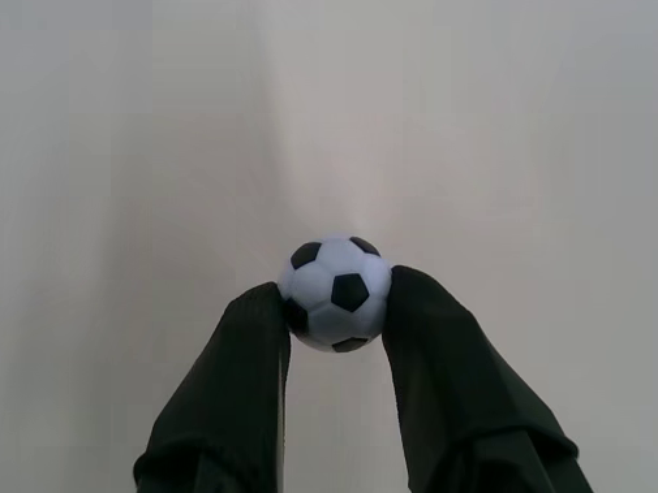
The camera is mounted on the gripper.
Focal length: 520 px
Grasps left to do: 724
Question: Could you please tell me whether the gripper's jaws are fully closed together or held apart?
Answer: Held apart

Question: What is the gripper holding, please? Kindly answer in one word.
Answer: Ball

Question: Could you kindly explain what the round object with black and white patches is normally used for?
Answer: It is normally used for playing or kicking around in games.

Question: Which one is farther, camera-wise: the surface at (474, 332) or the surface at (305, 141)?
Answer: Of the surface at (474, 332) and the surface at (305, 141), the one with the larger depth is the surface at (305, 141).

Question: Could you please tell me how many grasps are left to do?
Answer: There are 724 grasps left to do.

